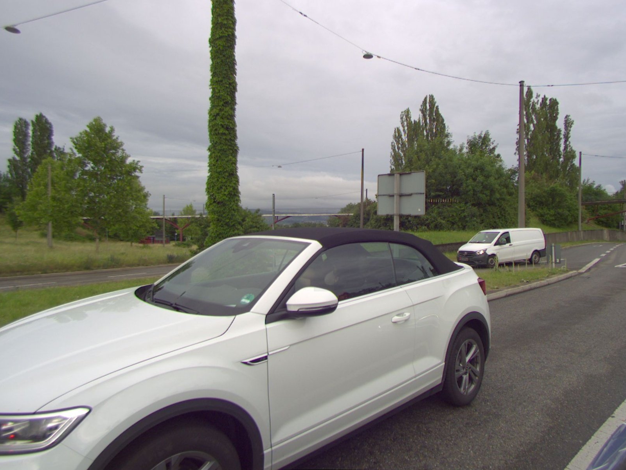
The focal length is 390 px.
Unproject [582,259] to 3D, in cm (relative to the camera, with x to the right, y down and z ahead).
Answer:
(1514, 130, 2142)

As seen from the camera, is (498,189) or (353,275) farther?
(498,189)

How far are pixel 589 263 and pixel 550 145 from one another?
6880cm

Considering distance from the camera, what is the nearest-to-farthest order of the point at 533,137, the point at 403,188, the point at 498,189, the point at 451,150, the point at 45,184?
the point at 403,188
the point at 498,189
the point at 451,150
the point at 45,184
the point at 533,137

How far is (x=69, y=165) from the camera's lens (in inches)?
1192

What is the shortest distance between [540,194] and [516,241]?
1241 inches

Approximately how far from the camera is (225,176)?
1433 cm

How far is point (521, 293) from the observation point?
9594 millimetres

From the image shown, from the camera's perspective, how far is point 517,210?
32.7 metres

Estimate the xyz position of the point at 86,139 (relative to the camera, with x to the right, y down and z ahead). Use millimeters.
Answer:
(-16700, -6802, 29053)

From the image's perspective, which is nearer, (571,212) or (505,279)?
(505,279)

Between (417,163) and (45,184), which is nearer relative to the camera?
(417,163)

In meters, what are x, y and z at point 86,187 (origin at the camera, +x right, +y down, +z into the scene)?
(-16.00, -3.27, 27.90)

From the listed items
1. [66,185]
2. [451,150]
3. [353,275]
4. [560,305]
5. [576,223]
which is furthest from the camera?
[576,223]

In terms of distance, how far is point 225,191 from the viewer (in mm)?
14250

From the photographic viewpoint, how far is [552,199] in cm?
4480

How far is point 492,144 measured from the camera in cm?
3748

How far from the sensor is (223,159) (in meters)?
14.3

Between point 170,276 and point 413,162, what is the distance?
38.6 m

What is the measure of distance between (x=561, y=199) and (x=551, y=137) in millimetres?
37901

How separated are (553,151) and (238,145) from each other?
8043 cm

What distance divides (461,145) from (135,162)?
32.2m

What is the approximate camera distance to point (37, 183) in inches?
2041
